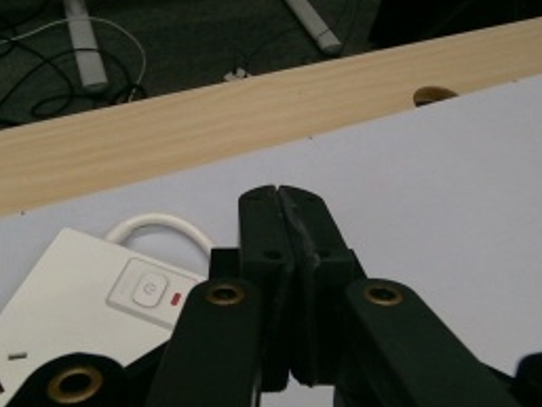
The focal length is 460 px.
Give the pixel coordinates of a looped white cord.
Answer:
(157, 222)

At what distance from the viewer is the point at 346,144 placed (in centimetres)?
33.9

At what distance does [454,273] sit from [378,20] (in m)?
1.336

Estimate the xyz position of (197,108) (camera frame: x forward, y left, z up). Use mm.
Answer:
(376, 61, 78)

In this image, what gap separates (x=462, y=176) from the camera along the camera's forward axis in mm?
331

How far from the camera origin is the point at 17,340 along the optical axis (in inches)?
7.88

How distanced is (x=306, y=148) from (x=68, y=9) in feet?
5.024

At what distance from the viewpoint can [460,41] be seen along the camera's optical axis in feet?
1.578

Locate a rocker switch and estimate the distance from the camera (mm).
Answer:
[146,287], 221 mm

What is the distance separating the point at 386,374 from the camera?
61 millimetres

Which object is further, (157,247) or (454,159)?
(454,159)

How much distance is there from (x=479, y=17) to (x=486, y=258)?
1131 millimetres

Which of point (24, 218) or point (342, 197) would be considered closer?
point (24, 218)

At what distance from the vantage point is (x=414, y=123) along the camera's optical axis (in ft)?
1.183

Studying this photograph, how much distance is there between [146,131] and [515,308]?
278 mm

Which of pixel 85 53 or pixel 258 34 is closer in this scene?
pixel 85 53

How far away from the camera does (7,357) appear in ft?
0.639

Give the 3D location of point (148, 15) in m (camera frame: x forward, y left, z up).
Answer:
(1.614, 0.433, 0.661)

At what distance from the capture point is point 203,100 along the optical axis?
383 mm
